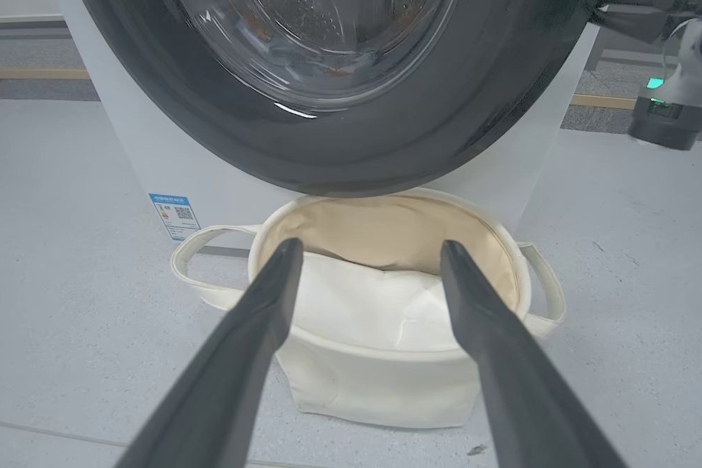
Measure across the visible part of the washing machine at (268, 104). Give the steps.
Real span ≈ 59.4 cm
Endpoints: (103, 104), (568, 104)
Span in pixels = 568 - 103 = 465 px
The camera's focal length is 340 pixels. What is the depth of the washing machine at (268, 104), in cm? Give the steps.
Depth = focal length · real span / span in pixels = 340 · 59.4 / 465 = 43.4 cm
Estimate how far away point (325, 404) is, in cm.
39.2
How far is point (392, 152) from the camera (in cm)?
39.4
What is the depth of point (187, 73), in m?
0.393
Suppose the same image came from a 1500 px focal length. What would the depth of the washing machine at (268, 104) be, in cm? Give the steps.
Depth = focal length · real span / span in pixels = 1500 · 59.4 / 465 = 191.6 cm
